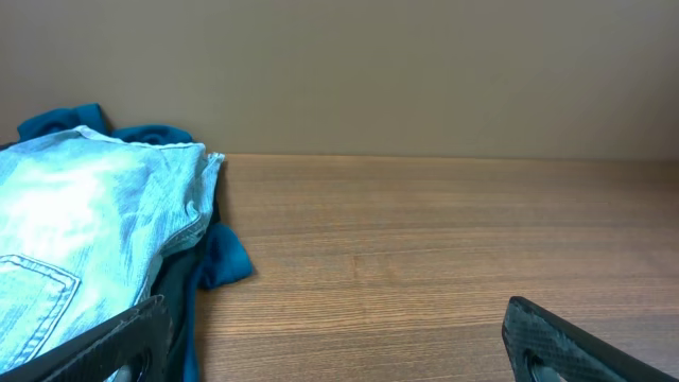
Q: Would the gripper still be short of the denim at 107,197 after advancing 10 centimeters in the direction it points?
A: Yes
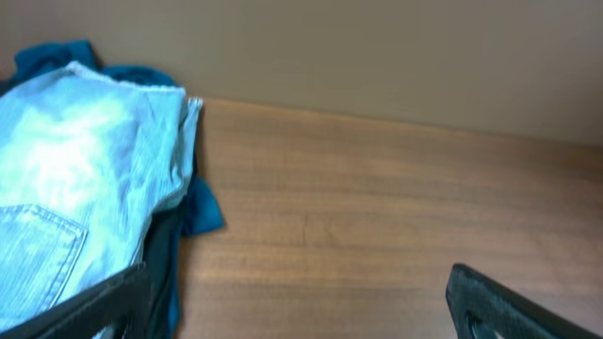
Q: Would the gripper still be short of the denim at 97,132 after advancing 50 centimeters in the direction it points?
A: No
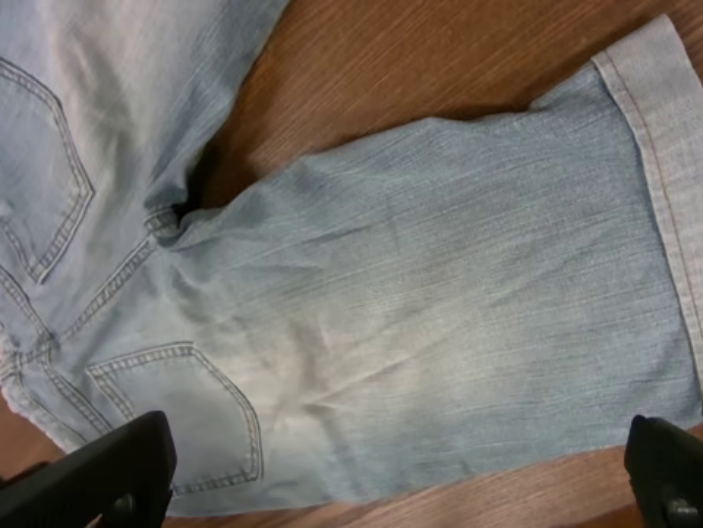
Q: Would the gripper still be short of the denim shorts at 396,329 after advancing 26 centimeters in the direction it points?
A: No
